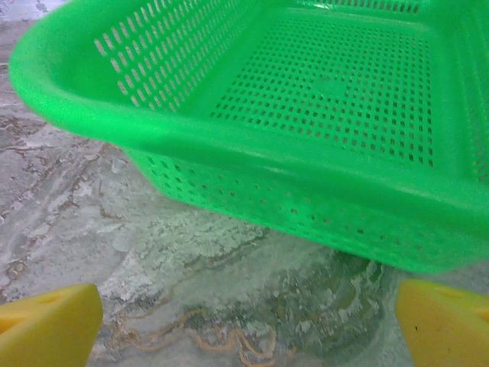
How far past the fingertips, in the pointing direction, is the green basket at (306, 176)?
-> 0.3 inches
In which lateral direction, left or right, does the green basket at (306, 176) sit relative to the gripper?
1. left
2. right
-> 2
